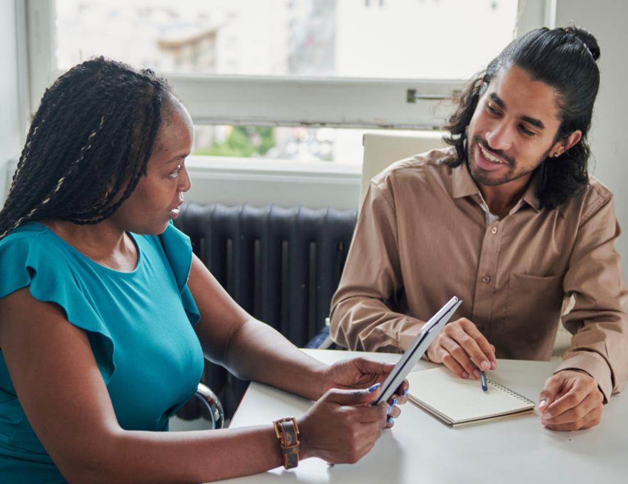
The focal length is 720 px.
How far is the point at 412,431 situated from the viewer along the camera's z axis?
3.67 feet

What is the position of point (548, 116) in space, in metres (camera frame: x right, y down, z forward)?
(0.51, -0.27, 1.55)

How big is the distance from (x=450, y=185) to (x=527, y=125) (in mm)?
232

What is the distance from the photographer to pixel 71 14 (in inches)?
97.3

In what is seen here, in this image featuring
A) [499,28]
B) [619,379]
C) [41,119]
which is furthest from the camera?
[499,28]

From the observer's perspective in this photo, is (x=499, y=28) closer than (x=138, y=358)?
No

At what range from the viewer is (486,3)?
2.35m

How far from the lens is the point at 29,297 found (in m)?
0.98

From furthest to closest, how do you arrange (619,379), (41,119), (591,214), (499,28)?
(499,28), (591,214), (619,379), (41,119)

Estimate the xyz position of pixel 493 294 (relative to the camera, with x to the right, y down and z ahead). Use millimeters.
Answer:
(412, 121, 1649)

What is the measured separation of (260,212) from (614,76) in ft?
3.70

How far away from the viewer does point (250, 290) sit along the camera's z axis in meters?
2.37

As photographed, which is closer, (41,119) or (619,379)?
(41,119)

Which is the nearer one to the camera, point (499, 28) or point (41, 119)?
point (41, 119)

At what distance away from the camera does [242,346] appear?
139 centimetres

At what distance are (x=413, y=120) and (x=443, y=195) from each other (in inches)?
31.0

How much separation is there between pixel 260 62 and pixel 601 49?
1.08m

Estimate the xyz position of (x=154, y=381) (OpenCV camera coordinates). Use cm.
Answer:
(-26, 22, 115)

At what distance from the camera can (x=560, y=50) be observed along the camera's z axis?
152cm

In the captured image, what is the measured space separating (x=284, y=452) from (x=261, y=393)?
272mm

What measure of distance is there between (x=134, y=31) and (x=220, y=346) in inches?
57.9

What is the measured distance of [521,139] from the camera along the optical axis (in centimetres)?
156

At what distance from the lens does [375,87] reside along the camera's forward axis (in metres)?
2.40
